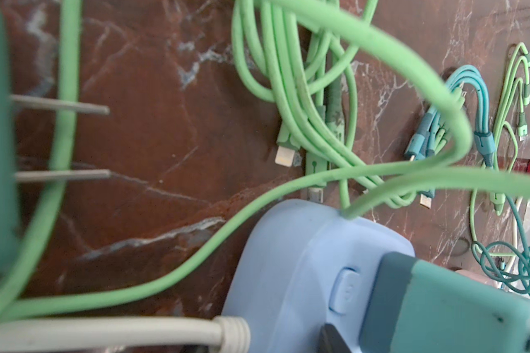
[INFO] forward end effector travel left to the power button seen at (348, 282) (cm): 1.2
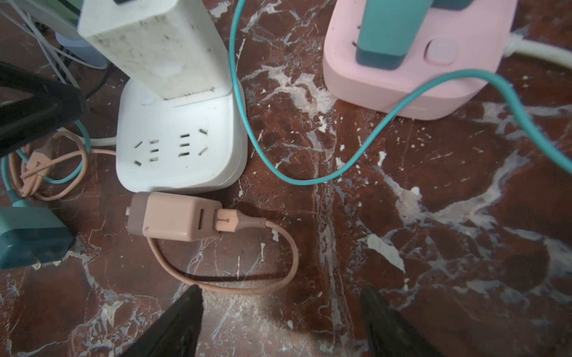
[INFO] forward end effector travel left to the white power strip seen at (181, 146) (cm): 7.6
